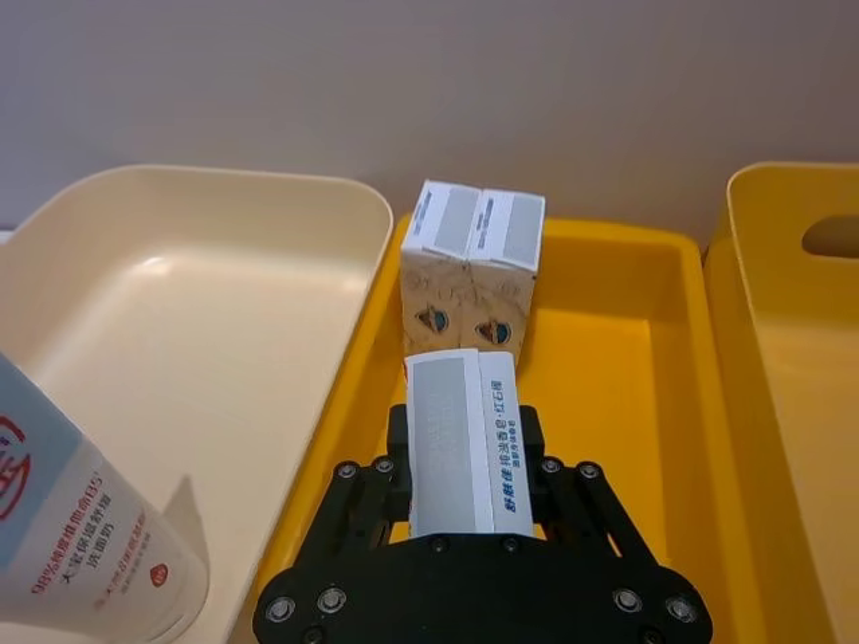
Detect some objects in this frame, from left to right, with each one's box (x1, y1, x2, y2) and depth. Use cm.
- beige plastic bin: [0, 166, 392, 644]; 38.2 cm
- yellow plastic bin: [258, 220, 762, 643]; 33.7 cm
- yellow plastic bin: [705, 164, 859, 644]; 32.2 cm

